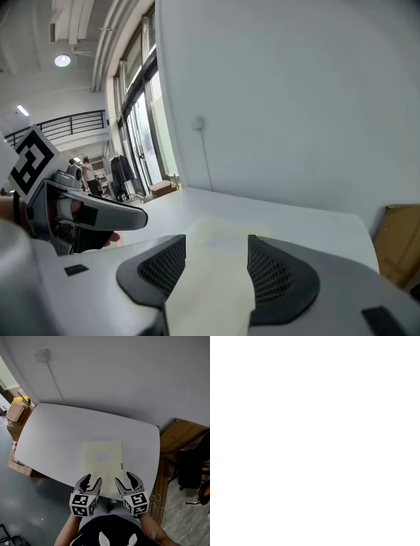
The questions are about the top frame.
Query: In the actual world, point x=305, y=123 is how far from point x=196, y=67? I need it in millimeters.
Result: It comes to 794 millimeters.
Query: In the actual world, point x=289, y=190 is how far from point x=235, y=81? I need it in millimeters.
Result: It comes to 667 millimeters.
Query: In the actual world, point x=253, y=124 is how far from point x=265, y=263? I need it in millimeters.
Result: It comes to 650 millimeters.
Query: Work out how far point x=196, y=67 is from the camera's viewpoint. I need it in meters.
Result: Point x=196, y=67 sits about 0.730 meters away.
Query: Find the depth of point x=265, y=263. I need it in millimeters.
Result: It's about 60 millimeters away.
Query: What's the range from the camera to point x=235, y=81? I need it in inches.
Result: Roughly 23.6 inches.
